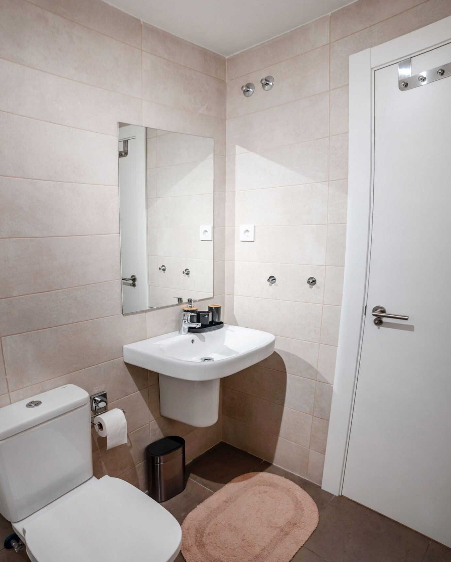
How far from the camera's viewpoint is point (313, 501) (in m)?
1.84

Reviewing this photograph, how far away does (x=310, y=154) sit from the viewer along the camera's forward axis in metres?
1.83

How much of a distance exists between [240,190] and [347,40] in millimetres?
846

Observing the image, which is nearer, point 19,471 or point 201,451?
point 19,471

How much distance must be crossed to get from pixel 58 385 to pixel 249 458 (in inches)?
51.3

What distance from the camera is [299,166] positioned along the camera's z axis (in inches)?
73.4

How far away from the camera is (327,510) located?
1.79 m

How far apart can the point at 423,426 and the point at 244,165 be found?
62.9 inches

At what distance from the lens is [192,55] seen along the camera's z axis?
1923 millimetres

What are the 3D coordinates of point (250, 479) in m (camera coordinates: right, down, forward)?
(0.14, 1.13, 2.00)

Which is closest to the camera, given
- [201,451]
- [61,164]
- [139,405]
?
[61,164]

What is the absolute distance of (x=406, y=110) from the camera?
5.08 ft

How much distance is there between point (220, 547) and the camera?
1552mm

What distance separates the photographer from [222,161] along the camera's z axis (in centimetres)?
215

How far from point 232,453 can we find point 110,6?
243 cm

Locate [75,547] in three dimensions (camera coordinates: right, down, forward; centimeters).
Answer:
(-47, 83, 107)

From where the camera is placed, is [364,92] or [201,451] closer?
[364,92]

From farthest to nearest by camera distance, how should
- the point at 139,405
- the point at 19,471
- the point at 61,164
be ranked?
the point at 139,405 → the point at 61,164 → the point at 19,471

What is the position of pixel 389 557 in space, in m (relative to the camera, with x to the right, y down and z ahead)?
(0.71, 1.20, 1.54)

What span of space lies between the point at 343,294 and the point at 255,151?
0.93 m

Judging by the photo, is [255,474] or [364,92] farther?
[255,474]

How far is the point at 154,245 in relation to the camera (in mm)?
1851

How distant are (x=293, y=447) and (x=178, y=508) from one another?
71 cm
